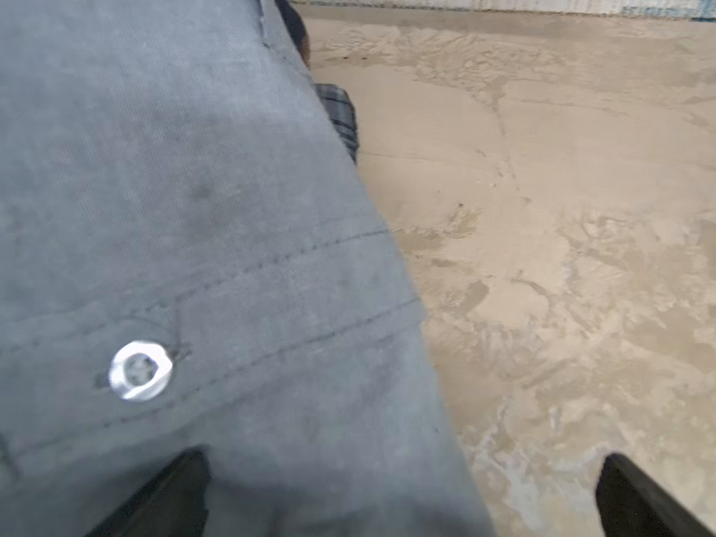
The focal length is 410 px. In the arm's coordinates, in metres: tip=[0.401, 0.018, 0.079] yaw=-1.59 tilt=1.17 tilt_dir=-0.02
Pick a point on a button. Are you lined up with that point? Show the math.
Button: at (141, 369)
Where the gripper would land if it went straight down: (397, 525)
Offset right in the picture ~ -0.053 m
Offset up in the picture ~ 0.016 m
Picture right, in the arm's axes = (cos(yaw), sin(yaw)) = (cos(-1.59), sin(-1.59)) = (-0.019, -1.000)
Picture up, in the arm's axes = (-sin(yaw), cos(yaw)) = (1.000, -0.019)
Move = offset right * picture right + offset up * picture up = -0.053 * (-0.019, -1.000) + 0.016 * (1.000, -0.019) = (0.017, 0.053) m
Goal = tip + move = (0.401, 0.018) + (0.017, 0.053) = (0.418, 0.071) m
Length of the move = sqrt(0.017**2 + 0.053**2) = 0.056 m
Lined up (within 0.02 m)? 0.056 >= 0.02, so no
